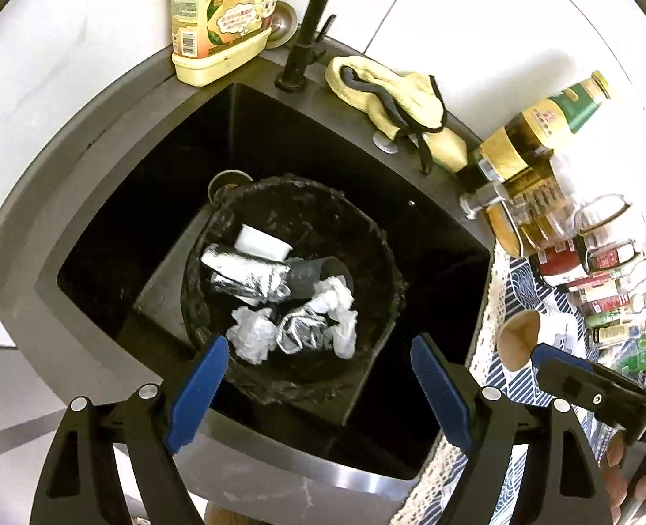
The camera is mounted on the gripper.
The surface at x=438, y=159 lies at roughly 12.6 inches from the camera.
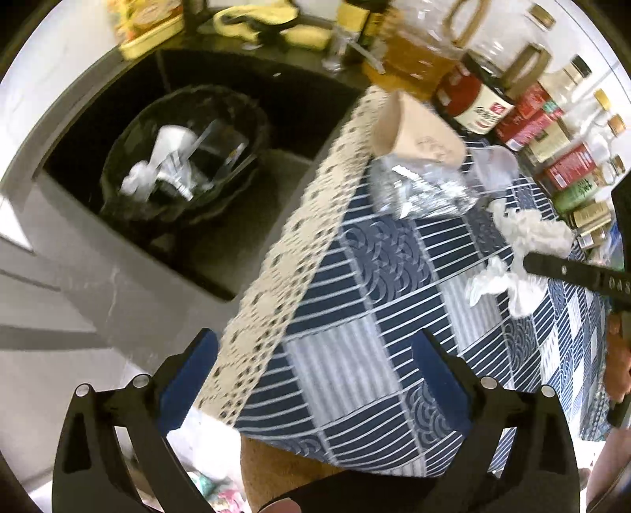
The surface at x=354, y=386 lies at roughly 6.6 inches from the camera.
